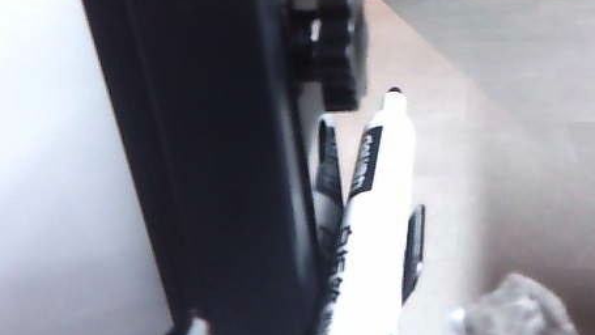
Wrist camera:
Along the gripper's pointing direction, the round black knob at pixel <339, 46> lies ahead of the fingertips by 25 mm.
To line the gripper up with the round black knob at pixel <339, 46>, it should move 1 mm right and 36 mm up.
